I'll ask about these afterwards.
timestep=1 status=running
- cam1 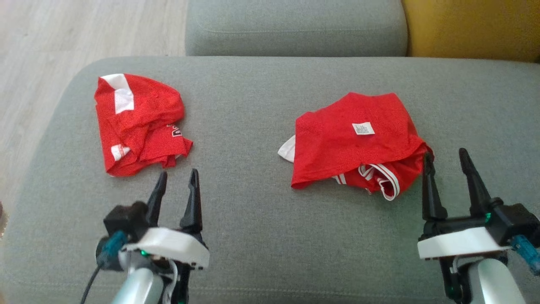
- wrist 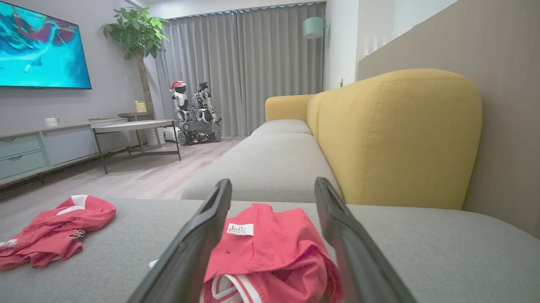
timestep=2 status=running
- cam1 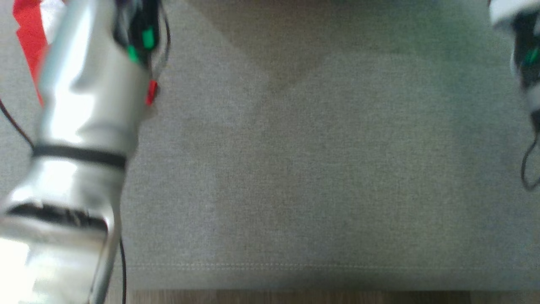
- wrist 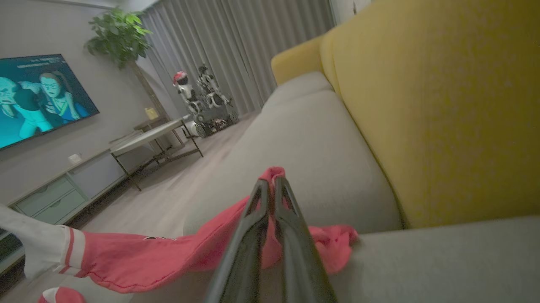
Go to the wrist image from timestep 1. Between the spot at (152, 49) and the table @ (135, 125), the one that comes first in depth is the table @ (135, 125).
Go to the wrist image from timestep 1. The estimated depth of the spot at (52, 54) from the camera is 7 ft.
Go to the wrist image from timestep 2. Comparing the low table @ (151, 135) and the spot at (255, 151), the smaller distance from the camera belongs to the spot at (255, 151).
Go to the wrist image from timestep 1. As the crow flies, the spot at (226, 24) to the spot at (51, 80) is 9 ft.
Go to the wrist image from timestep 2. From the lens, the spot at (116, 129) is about 9 ft away.
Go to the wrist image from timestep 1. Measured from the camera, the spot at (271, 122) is 8 ft away.
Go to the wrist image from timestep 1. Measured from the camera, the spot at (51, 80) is 7 ft away.
